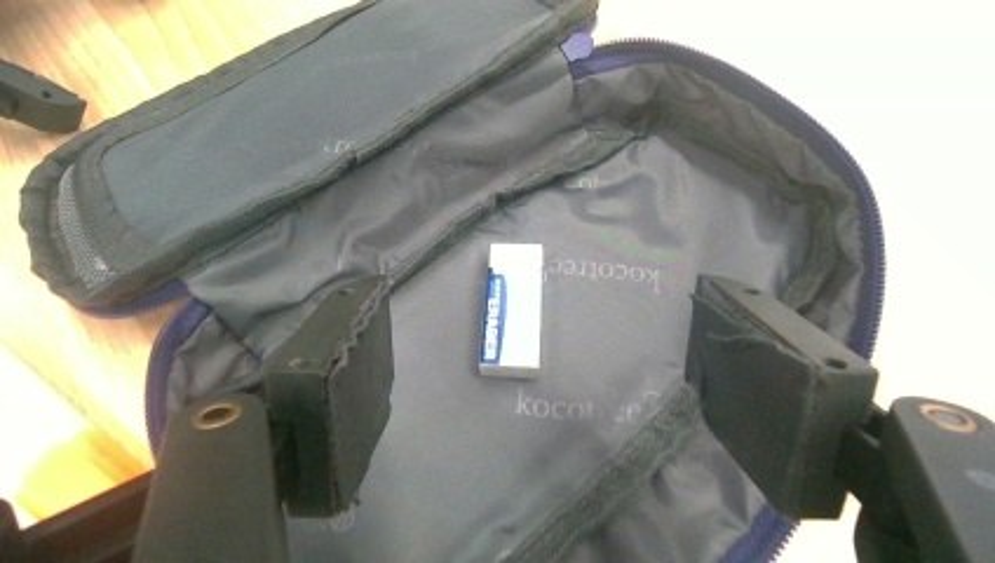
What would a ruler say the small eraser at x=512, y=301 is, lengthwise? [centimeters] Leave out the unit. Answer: 4.3
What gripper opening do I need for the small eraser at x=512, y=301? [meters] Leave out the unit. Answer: 0.017
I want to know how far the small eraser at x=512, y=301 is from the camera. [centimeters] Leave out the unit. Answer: 15.9
